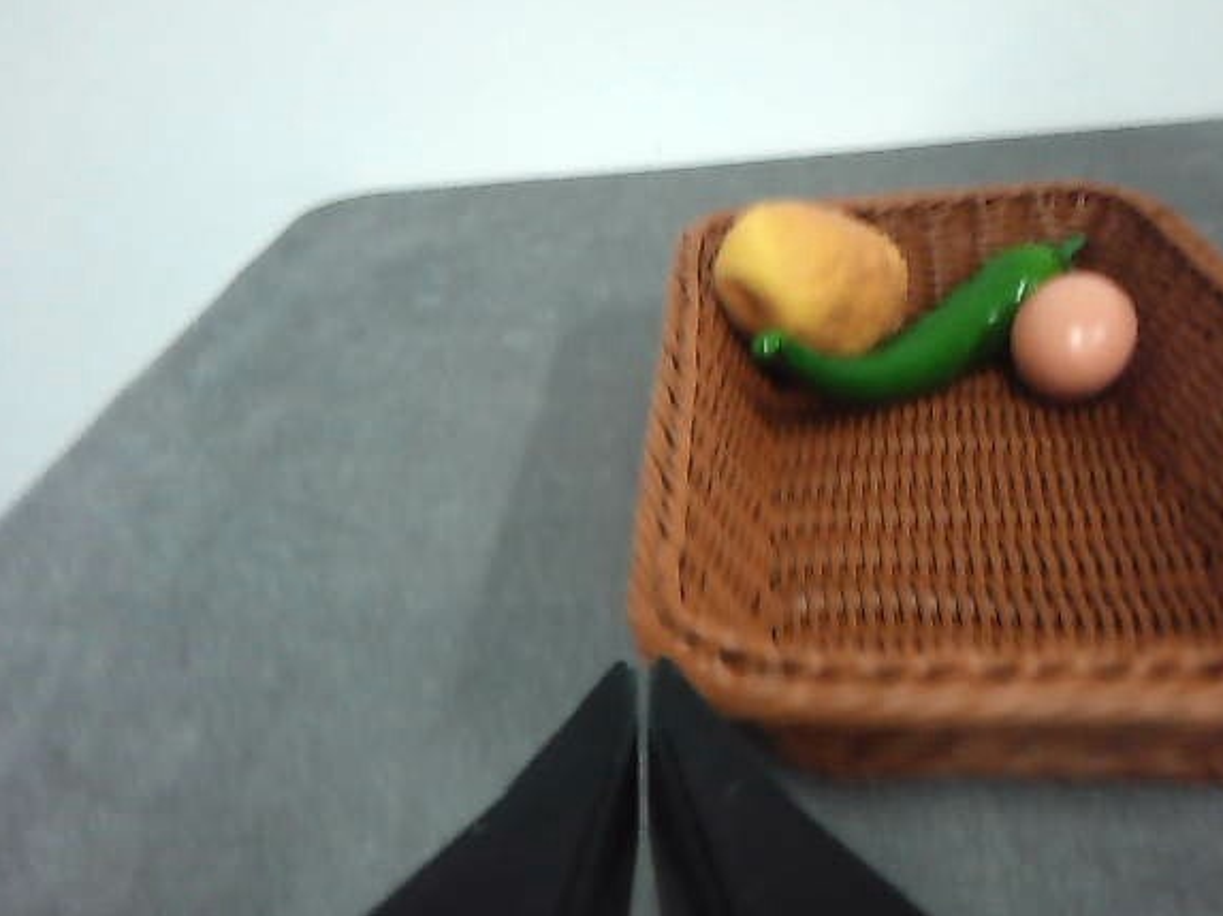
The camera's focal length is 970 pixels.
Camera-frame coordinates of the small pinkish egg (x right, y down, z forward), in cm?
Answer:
(15.4, -4.6, 34.7)
